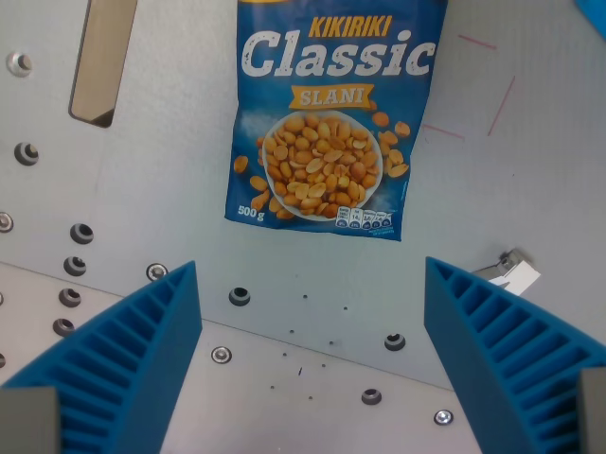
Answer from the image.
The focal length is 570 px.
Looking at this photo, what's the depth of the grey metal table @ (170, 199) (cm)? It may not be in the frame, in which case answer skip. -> The camera is separated from the grey metal table @ (170, 199) by 46 centimetres.
